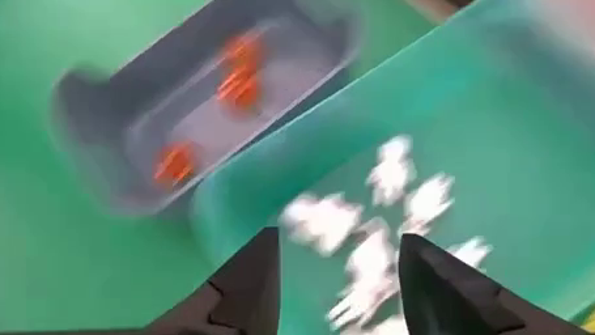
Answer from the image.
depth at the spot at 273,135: 20.6 cm.
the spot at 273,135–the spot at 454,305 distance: 14.5 cm.
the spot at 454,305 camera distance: 7.1 cm.
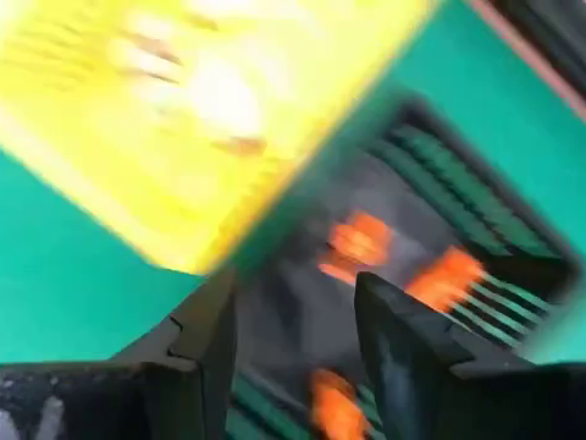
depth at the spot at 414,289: 20.3 cm.
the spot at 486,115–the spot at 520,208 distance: 5.6 cm.
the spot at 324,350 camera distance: 20.1 cm.
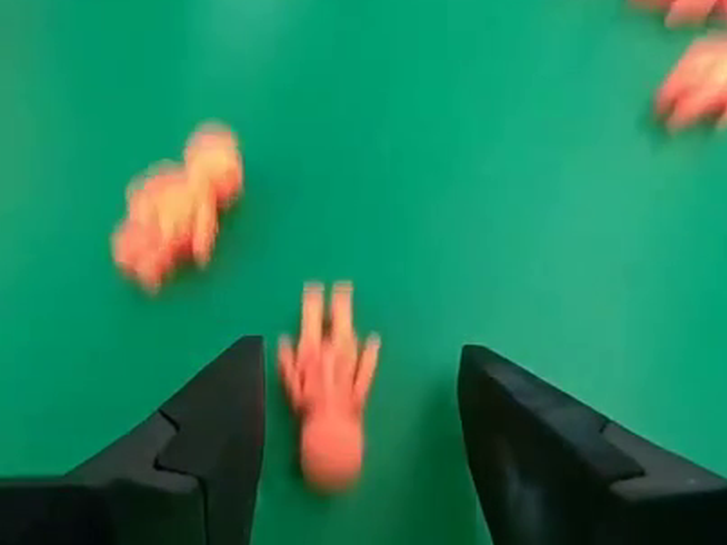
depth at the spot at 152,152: 14.1 cm.
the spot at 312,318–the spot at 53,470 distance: 5.9 cm.
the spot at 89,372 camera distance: 11.6 cm.
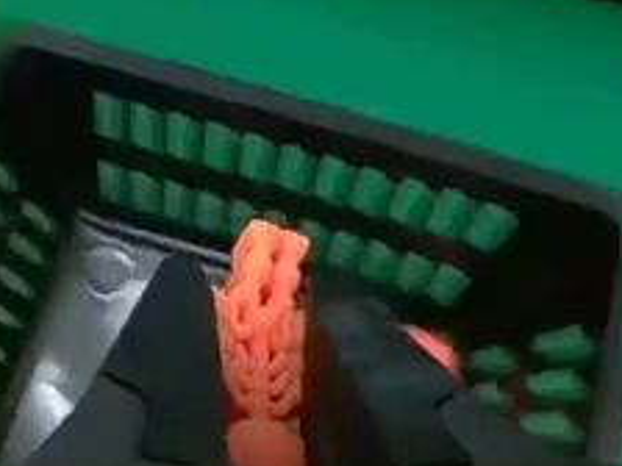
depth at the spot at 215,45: 21.1 cm.
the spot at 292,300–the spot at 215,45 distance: 12.6 cm.
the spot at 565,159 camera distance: 21.3 cm.
